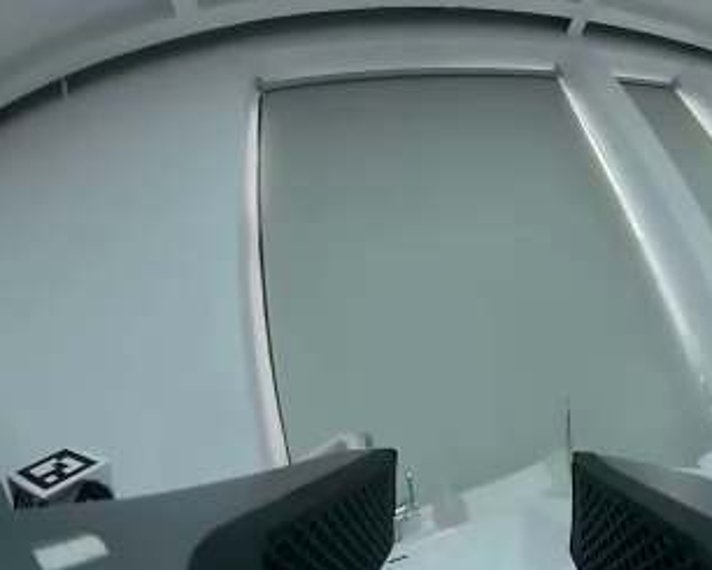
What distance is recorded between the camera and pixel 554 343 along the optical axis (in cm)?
103.6

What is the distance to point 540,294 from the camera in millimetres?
1109

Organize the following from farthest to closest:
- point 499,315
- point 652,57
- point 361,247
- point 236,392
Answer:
point 652,57 > point 361,247 > point 499,315 > point 236,392

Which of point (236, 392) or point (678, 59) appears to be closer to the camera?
point (236, 392)

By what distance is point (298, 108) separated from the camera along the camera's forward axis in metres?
1.527

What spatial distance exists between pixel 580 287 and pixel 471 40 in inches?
50.83

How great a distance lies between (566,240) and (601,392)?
60.4 centimetres

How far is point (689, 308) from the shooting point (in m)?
0.970

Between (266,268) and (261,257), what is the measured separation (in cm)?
4.9

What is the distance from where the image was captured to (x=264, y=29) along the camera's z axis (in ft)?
5.079

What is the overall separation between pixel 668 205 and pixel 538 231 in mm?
586

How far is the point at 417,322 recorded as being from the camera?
110.7 centimetres

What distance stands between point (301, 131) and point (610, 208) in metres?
1.384

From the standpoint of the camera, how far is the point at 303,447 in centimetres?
98.7

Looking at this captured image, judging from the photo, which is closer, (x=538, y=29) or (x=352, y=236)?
(x=352, y=236)

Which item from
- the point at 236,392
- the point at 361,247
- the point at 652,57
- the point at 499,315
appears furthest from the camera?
the point at 652,57

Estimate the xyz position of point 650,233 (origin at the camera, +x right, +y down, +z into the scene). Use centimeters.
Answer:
(123.2, -23.7, 113.7)

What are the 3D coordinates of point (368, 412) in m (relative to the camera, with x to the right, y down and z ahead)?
(0.025, 0.372, 1.011)

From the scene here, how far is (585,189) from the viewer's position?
1.282 m

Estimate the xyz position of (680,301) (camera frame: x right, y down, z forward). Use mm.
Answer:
(1290, 65, 1014)

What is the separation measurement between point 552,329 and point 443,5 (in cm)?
155.3

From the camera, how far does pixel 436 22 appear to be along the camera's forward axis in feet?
4.920

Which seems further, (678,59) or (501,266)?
(678,59)
